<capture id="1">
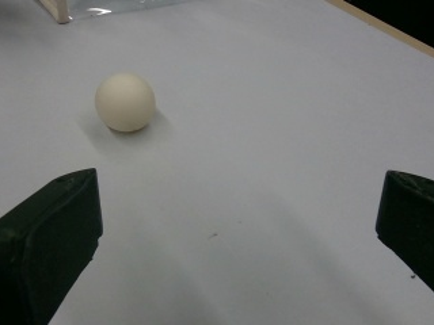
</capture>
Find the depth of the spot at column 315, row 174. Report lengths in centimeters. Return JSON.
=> {"value_cm": 21.1}
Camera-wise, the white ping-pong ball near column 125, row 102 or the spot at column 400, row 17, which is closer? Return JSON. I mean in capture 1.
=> {"value": "white ping-pong ball near column 125, row 102"}
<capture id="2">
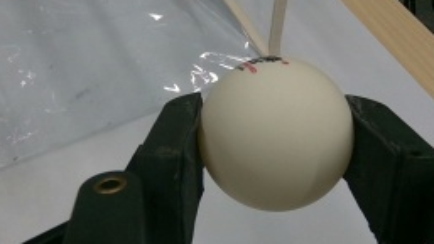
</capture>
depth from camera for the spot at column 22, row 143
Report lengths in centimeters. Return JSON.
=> {"value_cm": 26.2}
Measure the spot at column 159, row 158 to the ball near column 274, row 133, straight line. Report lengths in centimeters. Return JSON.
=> {"value_cm": 2.5}
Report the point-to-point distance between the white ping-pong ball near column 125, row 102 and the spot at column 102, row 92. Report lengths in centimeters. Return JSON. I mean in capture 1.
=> {"value_cm": 1.7}
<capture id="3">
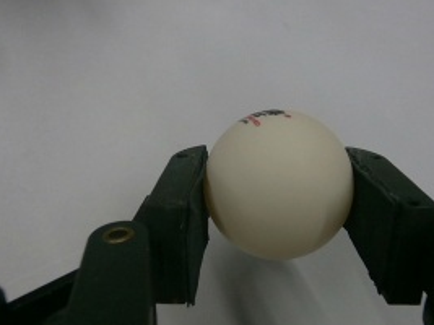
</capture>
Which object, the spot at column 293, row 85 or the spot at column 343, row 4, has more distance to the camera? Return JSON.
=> {"value": "spot at column 343, row 4"}
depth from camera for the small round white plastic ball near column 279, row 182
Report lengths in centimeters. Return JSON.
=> {"value_cm": 6.7}
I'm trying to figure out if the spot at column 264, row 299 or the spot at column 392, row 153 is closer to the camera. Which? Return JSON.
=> {"value": "spot at column 264, row 299"}
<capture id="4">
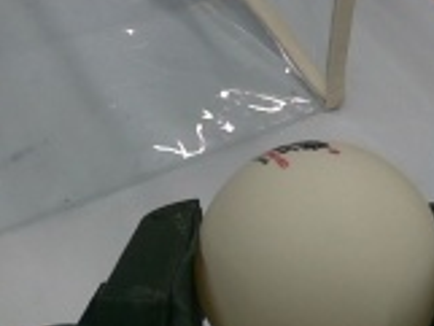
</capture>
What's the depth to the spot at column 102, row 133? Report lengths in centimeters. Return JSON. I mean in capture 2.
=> {"value_cm": 27.2}
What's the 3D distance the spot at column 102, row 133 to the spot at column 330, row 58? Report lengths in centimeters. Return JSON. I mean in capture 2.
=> {"value_cm": 21.1}
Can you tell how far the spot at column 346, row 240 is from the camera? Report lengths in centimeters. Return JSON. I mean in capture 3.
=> {"value_cm": 12.7}
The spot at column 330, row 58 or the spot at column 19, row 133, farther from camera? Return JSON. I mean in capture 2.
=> {"value": "spot at column 330, row 58"}
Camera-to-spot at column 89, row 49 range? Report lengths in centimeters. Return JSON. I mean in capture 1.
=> {"value_cm": 26.6}
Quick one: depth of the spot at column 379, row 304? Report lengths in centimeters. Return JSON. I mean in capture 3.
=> {"value_cm": 11.9}
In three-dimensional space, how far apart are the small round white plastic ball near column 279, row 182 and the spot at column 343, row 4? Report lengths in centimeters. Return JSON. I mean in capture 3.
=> {"value_cm": 16.9}
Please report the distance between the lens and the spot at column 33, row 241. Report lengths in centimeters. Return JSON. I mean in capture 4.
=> {"value_cm": 25.4}
